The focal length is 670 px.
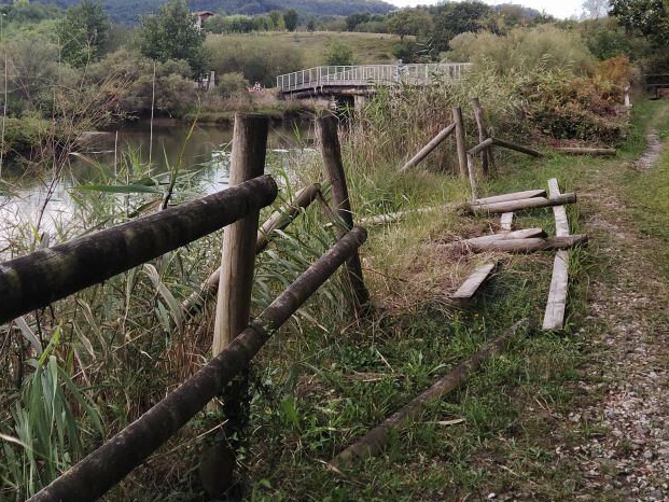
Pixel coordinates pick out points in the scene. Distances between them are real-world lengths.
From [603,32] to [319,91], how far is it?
13169 mm

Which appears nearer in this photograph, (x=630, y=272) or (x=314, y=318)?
(x=314, y=318)

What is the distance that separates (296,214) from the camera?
4567mm

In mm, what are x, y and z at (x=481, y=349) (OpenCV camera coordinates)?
(971, 644, 4466)

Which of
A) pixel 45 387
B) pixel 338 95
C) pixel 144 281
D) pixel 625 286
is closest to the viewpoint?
pixel 45 387

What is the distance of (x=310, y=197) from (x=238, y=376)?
1860 mm

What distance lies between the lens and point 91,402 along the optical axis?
9.19 ft

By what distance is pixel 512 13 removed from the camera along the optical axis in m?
40.7

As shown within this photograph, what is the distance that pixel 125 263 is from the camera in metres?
1.96

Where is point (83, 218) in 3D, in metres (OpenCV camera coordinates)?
(-1.48, -0.20, 3.98)

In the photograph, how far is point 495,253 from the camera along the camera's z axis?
6.44m

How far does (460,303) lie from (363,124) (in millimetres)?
7610

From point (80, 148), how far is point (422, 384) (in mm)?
2682

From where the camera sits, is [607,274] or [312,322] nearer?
[312,322]

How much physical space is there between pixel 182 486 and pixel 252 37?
196ft

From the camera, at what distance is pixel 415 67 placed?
1663cm

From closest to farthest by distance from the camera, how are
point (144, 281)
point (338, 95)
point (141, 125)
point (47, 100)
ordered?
point (144, 281) < point (47, 100) < point (141, 125) < point (338, 95)

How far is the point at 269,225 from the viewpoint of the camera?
4379 mm

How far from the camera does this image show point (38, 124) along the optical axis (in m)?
3.92

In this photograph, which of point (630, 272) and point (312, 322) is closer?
point (312, 322)

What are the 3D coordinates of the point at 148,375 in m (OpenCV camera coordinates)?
(-0.89, 0.58, 3.28)

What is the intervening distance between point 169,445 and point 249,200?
3.82ft

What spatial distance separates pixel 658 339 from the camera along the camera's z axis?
4.82 metres
